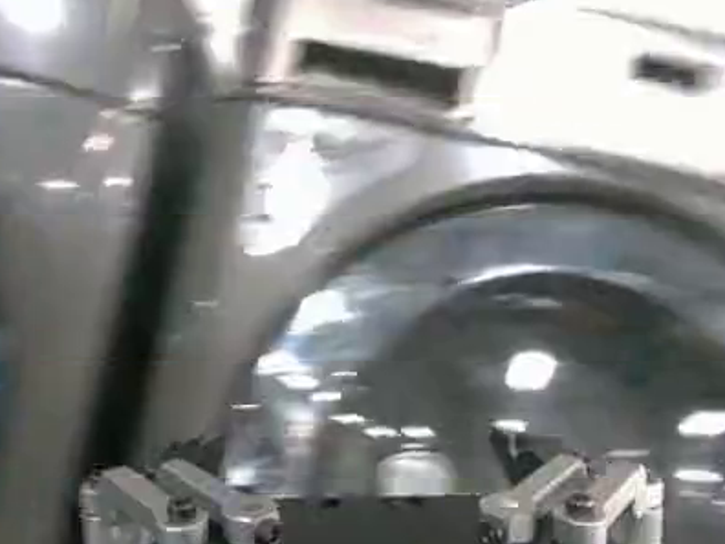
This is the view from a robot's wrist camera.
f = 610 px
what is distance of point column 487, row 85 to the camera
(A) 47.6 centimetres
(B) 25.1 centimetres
A
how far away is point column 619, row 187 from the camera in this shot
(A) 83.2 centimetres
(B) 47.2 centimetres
B
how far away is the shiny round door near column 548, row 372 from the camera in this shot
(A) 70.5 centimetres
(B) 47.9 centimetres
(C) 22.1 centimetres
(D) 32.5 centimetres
B
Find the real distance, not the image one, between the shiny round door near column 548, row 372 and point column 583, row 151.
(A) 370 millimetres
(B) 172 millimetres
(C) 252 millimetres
B
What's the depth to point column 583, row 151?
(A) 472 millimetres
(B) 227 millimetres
A
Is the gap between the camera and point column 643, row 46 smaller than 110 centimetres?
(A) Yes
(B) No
A
